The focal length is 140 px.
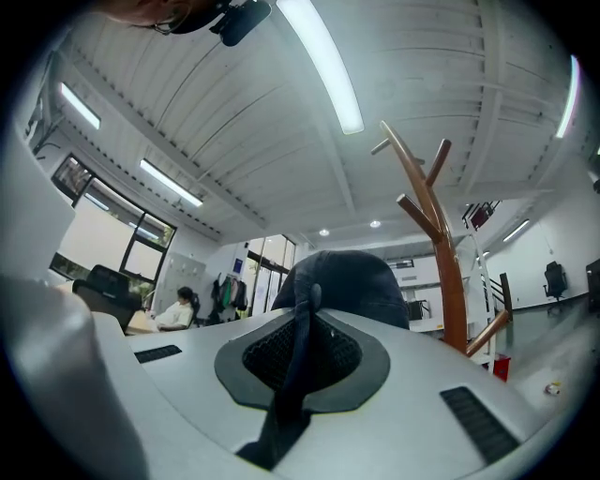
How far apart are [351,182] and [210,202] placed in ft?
8.42

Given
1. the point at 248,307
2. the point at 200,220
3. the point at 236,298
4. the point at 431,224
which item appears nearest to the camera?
the point at 431,224

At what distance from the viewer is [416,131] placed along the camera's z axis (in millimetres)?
1036

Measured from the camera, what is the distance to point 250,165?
1675 mm

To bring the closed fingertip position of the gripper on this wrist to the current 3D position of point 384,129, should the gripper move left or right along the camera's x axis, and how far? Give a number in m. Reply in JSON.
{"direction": "right", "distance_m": 0.235}

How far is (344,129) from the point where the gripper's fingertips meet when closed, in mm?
1304

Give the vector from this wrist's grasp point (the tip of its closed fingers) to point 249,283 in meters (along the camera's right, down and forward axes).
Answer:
(-1.932, 1.420, 4.420)

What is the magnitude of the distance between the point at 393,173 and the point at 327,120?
3.604 feet

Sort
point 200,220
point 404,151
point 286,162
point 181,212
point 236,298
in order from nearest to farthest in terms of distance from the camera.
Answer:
point 404,151, point 286,162, point 181,212, point 200,220, point 236,298

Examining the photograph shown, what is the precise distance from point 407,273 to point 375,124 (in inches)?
215.92

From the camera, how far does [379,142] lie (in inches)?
50.00

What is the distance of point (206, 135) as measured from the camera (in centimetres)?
123.7

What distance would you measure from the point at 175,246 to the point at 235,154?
2682 mm

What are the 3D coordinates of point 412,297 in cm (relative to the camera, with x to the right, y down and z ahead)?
(401.6, 217.2, 441.5)

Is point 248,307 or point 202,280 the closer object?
point 202,280

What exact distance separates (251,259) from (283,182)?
3.51 meters

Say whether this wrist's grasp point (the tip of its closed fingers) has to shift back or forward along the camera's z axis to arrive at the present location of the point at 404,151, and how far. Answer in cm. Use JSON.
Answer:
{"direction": "forward", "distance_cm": 14.1}

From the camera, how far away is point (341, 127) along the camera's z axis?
36.57 inches

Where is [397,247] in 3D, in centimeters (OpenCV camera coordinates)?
(95.9, 7.7, 134.3)

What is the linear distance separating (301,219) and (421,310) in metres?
4.26

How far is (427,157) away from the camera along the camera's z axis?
127.1cm

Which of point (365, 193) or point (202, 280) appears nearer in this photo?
point (365, 193)

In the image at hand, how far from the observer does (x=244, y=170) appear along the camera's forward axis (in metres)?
1.74

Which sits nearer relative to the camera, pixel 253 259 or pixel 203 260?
pixel 203 260

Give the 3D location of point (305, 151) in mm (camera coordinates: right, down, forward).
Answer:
(-15, -1036, 1474)

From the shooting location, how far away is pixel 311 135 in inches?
50.87

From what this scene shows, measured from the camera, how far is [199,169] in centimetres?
166.5
